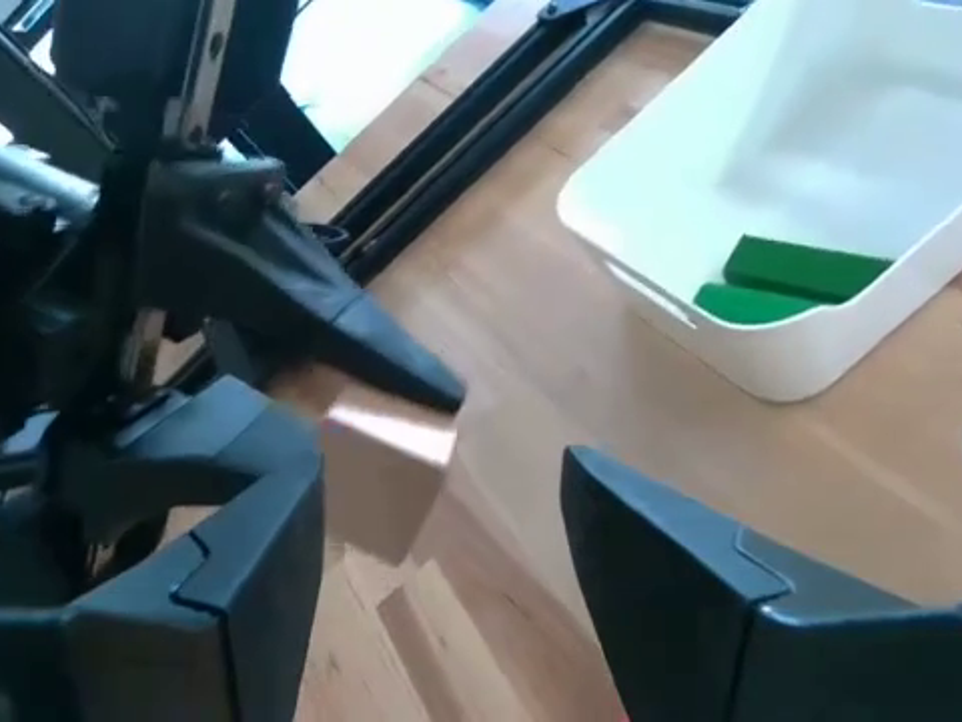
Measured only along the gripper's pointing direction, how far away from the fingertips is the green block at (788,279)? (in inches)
Around 8.1 in
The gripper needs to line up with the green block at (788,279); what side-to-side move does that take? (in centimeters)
Right: 17.9 cm
